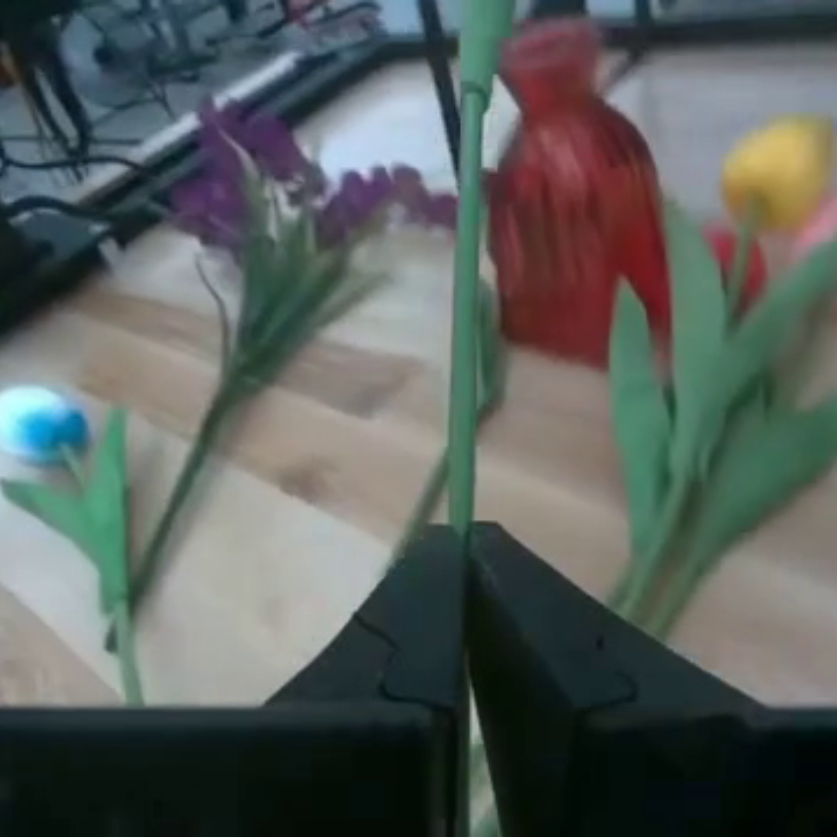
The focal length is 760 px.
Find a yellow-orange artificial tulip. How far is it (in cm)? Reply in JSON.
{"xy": [782, 159], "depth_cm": 25.4}
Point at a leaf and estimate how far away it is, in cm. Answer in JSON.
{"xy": [635, 394], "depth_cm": 23.7}
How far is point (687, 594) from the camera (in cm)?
20.2
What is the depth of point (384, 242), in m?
0.400
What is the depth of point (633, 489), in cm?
22.2
